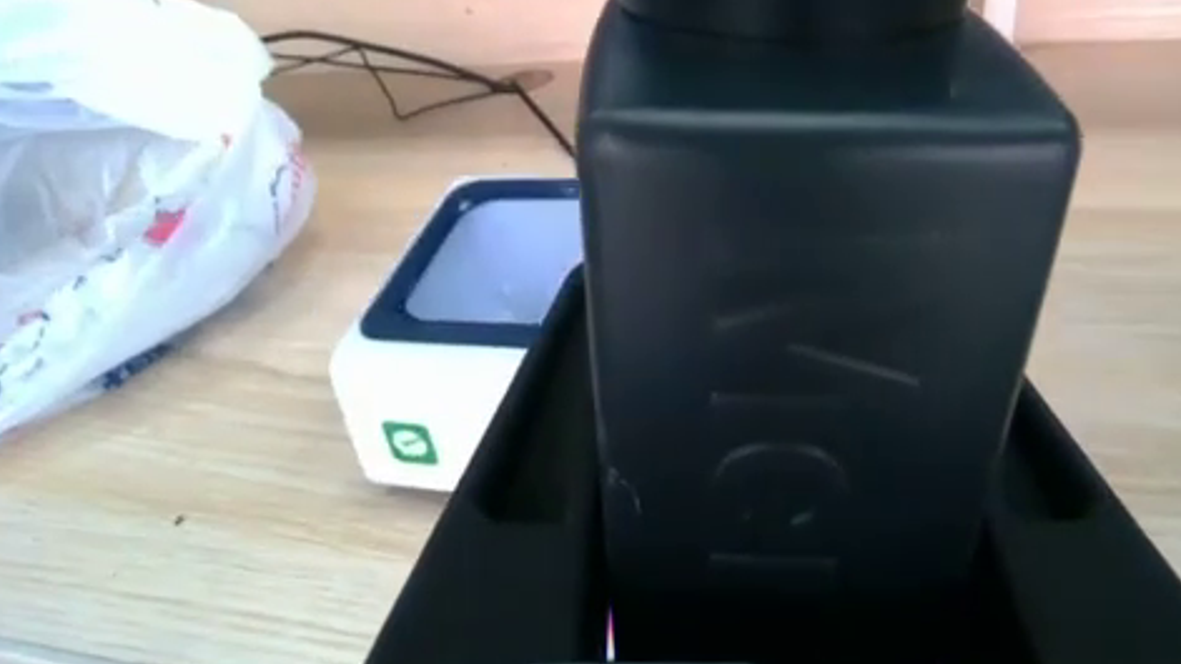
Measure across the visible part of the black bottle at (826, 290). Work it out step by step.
Physical size ~ 3.4 cm
Opposite edges: (590, 290), (1044, 290)
Apparent size = 1044 - 590 = 454 px
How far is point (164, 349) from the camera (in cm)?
39.0
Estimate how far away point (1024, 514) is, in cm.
8.3
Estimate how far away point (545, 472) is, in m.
0.09
